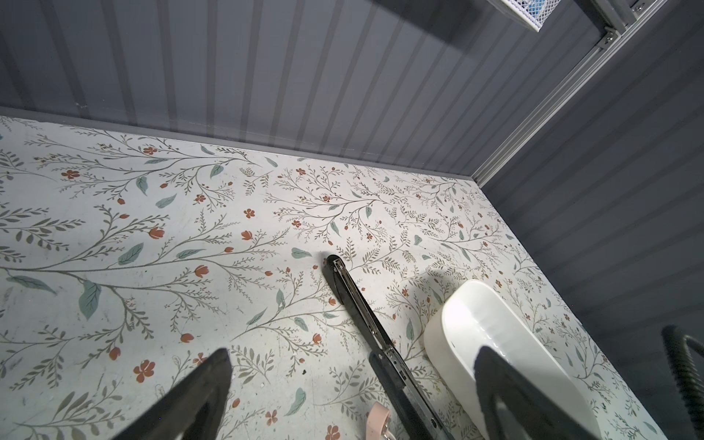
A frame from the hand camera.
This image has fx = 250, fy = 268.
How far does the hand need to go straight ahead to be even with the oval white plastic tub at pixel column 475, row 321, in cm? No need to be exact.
About 25 cm.
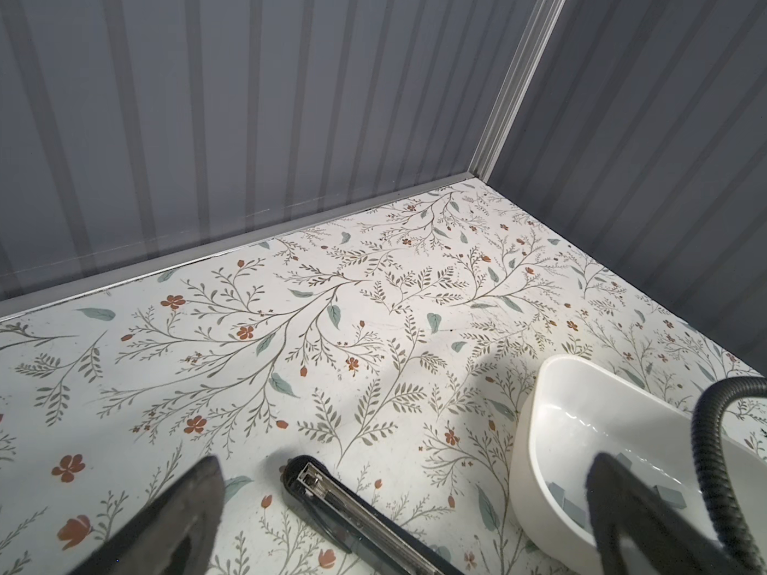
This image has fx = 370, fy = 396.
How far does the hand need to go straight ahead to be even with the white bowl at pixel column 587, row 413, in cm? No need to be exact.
About 21 cm.
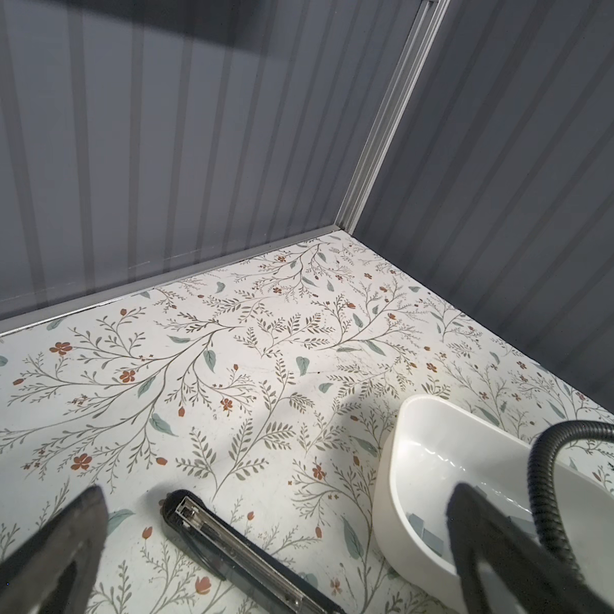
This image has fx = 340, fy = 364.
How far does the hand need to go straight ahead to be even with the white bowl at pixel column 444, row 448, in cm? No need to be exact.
About 22 cm.
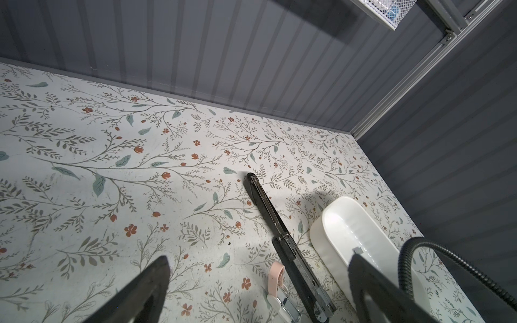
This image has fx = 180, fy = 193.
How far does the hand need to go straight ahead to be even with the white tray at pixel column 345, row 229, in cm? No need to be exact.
About 28 cm.
